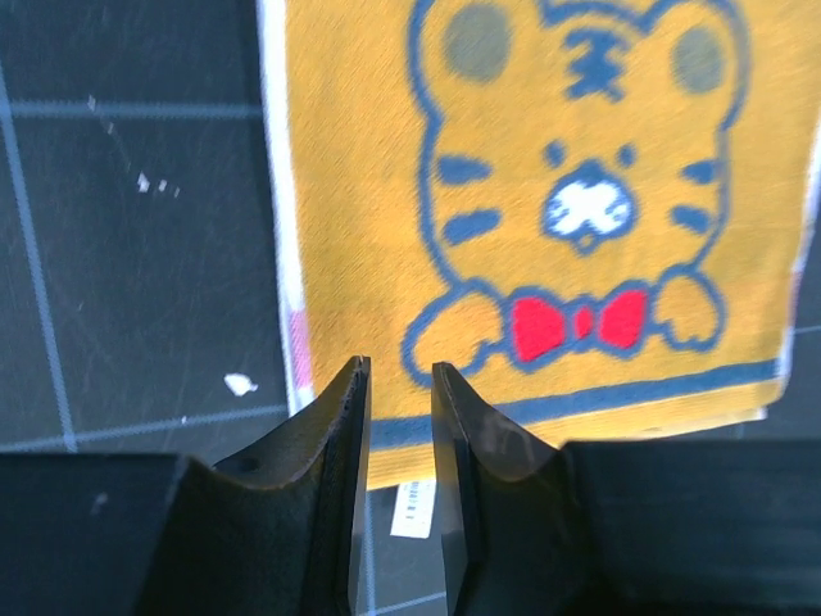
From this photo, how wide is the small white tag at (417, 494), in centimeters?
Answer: About 1.6 cm, judging by the image.
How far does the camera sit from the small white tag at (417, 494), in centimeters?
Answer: 20.9 cm from the camera.
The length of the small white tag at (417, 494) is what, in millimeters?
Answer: Roughly 23 mm at its longest.
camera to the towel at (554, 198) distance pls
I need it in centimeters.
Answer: Close to 20.1 cm.
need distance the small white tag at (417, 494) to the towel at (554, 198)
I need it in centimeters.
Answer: Just about 13.3 cm.
